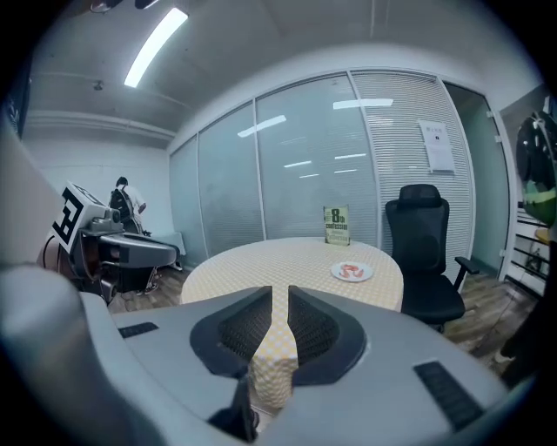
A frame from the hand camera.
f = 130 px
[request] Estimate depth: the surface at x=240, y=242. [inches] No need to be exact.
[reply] approximately 60 in
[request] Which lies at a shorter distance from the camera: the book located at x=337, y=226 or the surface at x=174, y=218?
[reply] the book located at x=337, y=226
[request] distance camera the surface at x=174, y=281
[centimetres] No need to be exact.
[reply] approximately 187 cm
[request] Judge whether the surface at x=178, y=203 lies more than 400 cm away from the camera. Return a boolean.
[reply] false
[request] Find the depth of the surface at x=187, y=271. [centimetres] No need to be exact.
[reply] approximately 227 cm
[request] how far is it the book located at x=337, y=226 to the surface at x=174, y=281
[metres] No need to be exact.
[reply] approximately 2.69 m
